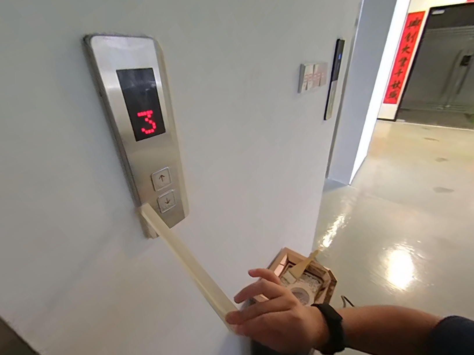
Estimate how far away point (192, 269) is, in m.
0.303
